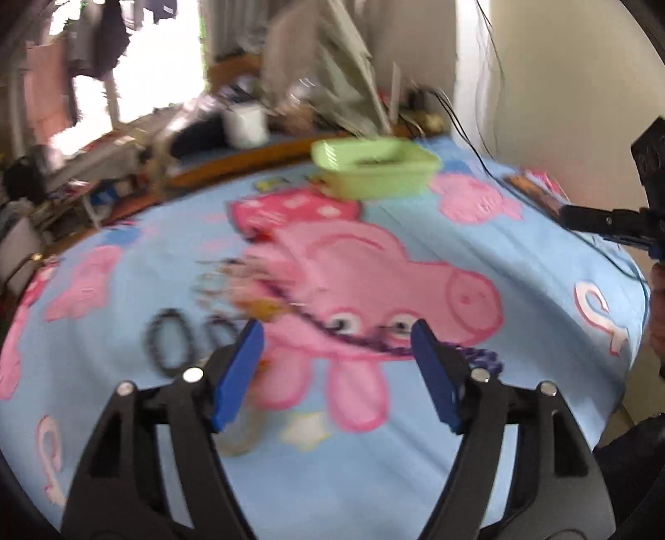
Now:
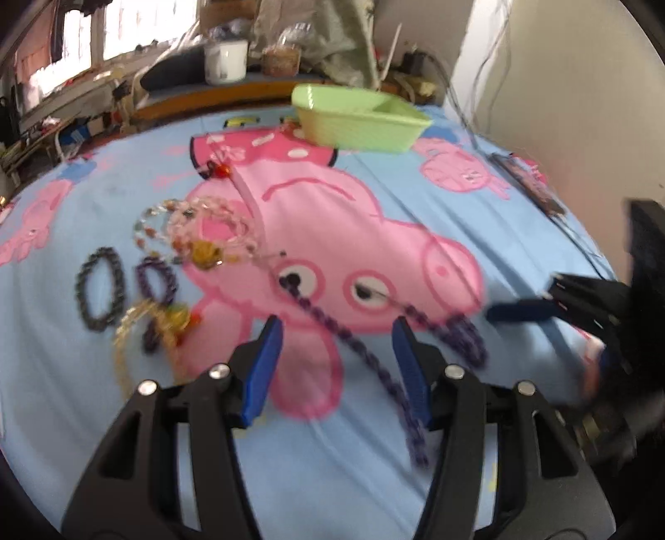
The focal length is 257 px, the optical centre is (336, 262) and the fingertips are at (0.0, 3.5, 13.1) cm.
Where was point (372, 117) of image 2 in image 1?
[390, 169]
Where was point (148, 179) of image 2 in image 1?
[196, 245]
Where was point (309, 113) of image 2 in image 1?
[336, 175]
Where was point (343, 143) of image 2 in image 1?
[367, 196]
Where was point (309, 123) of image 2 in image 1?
[336, 183]
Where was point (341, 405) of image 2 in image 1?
[390, 420]
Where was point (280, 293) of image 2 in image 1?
[331, 335]
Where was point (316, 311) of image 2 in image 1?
[362, 347]
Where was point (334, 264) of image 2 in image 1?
[372, 307]
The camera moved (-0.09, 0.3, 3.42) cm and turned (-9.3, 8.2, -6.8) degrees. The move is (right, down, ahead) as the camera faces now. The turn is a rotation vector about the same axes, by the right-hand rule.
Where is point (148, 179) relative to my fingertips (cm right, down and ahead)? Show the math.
Same point in image 1: (196, 245)
Lens distortion: too large to triangulate
Estimated depth ≈ 20.5 cm
Right of the camera ≈ -19.8 cm
Down from the camera ≈ -8.7 cm
Offset = (right, down, depth) - fingertips = (-19.8, -8.7, 20.5) - (0.0, 3.5, 13.1) = (-19.8, -12.2, 7.4) cm
Would closing now pinch that exact spot? no
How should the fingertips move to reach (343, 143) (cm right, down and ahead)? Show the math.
Same point in image 1: (367, 196)
Lens distortion: small
Corrected for the turn = (367, 196) rotated by (9.3, -8.2, 6.8) degrees = (341, 152)
Disparity in y = 152 - 143 = 9 px, too small to triangulate
Estimated depth ≈ 27.8 cm
Right of the camera ≈ 0.8 cm
Down from the camera ≈ -14.0 cm
Offset = (right, down, depth) - fingertips = (0.8, -14.0, 27.8) - (0.0, 3.5, 13.1) = (0.8, -17.5, 14.7) cm
Would closing now pinch that exact spot? no
